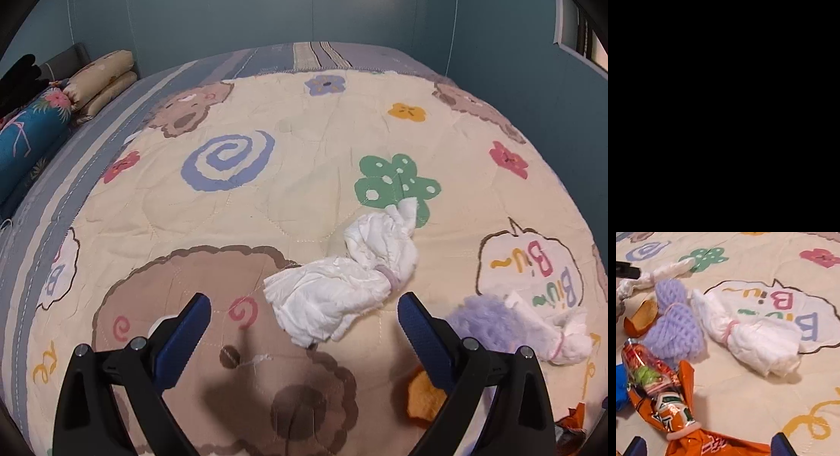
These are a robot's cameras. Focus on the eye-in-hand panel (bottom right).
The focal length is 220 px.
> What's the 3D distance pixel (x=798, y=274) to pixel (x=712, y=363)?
215 millimeters
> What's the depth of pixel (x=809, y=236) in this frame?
433 millimeters
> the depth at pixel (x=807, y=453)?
141 millimeters
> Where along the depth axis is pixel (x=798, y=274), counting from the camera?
327 millimeters
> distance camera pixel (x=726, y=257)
390 millimeters
